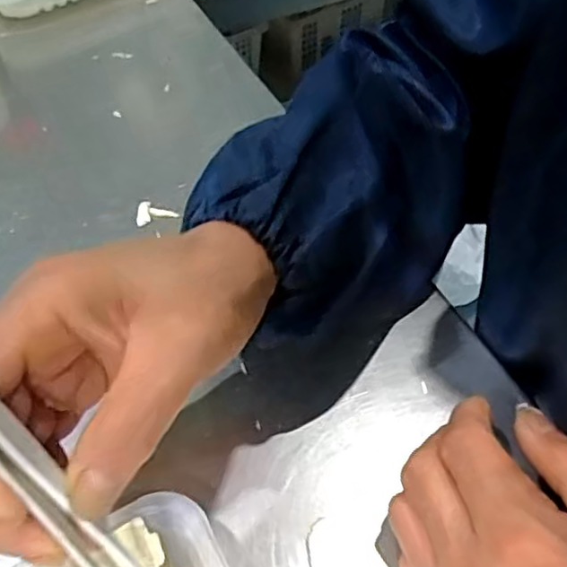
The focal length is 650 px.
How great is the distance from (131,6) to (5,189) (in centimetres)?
24.6

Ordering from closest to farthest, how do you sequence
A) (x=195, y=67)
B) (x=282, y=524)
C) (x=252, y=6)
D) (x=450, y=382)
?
(x=282, y=524) < (x=450, y=382) < (x=195, y=67) < (x=252, y=6)

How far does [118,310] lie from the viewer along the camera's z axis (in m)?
0.202

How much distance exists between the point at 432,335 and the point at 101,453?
0.624ft

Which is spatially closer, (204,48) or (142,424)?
(142,424)

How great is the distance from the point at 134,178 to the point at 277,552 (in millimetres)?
237

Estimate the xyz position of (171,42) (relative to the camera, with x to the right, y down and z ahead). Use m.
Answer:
(-0.091, -0.196, 0.519)

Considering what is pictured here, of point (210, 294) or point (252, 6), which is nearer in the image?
point (210, 294)

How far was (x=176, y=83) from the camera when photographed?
1.560 feet

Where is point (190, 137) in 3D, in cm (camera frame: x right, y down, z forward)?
(-6.2, -9.7, 43.0)

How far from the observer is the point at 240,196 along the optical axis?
0.248 m

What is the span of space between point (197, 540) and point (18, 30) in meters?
0.470

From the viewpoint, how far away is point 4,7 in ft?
1.796

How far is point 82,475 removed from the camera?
0.628ft

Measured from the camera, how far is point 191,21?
0.550 metres

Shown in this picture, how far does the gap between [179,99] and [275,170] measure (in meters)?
0.245

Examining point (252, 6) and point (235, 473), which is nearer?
point (235, 473)

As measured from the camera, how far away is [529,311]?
0.929 feet

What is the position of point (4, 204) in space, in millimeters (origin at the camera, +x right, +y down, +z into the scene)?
(-170, -49, 395)

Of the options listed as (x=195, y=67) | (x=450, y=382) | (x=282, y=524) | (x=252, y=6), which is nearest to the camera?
(x=282, y=524)

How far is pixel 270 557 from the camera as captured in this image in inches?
10.37

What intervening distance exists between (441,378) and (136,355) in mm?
169

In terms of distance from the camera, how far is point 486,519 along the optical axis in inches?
8.27
